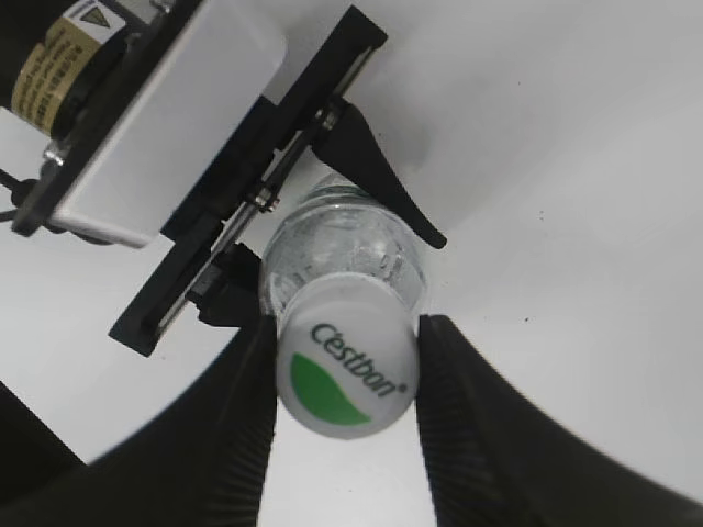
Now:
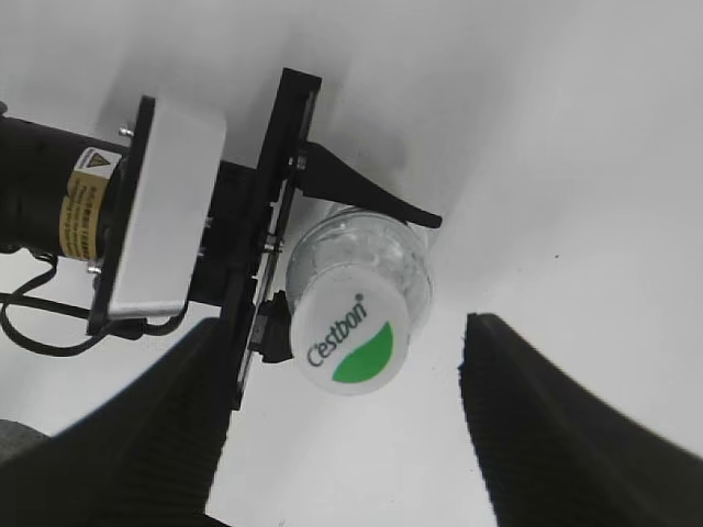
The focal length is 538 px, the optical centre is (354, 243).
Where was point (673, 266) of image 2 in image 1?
[630, 367]
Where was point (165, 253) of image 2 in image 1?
[152, 174]
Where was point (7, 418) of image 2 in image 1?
out of view
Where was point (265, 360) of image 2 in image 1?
[203, 319]
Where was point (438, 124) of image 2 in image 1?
[472, 136]
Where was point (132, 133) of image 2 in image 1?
[167, 9]
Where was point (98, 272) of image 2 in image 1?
[57, 162]
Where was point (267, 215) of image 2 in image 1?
[267, 163]
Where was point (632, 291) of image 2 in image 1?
[582, 376]
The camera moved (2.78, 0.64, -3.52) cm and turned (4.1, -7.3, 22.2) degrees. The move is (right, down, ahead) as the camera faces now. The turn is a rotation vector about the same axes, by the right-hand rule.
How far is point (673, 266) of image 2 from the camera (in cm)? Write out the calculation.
Match in image 1: (630, 367)
Lens distortion: small
Without the rotation = (630, 367) rotated by (-4.1, 7.3, -22.2) degrees = (764, 280)
Shift in x = 764 − 673 = 91 px
Pixels from centre = 764 − 354 = 410 px
Depth = (focal length × move right − pixels from centre × move ahead) ÷ shift = (538 × 2.78 − 410 × (-3.52)) ÷ 91 = (1495.64 − (-1443.2)) ÷ 91 = 2938.84 ÷ 91 = 32.3 cm
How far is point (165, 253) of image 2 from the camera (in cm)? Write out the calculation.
Match in image 1: (152, 174)
Lens distortion: small
Without the rotation = (152, 174) rotated by (-4.1, 7.3, -22.2) degrees = (222, 279)
Shift in x = 222 − 165 = 57 px
Pixels from centre = 222 − 354 = -132 px
Depth = (focal length × move right − pixels from centre × move ahead) ÷ shift = (538 × 2.78 − (-132) × (-3.52)) ÷ 57 = (1495.64 − 464.64) ÷ 57 = 1031 ÷ 57 = 18.1 cm
